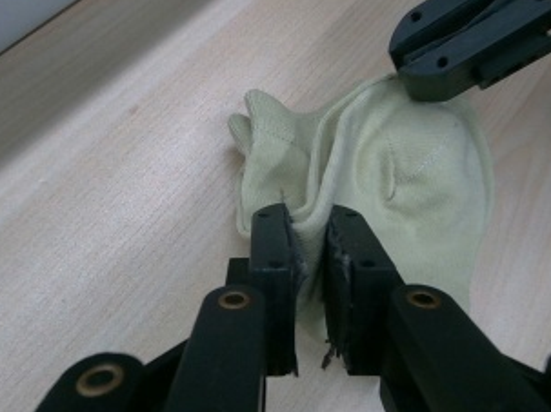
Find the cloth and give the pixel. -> x=415, y=182
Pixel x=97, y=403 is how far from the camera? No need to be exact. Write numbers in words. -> Fifty-one millimetres
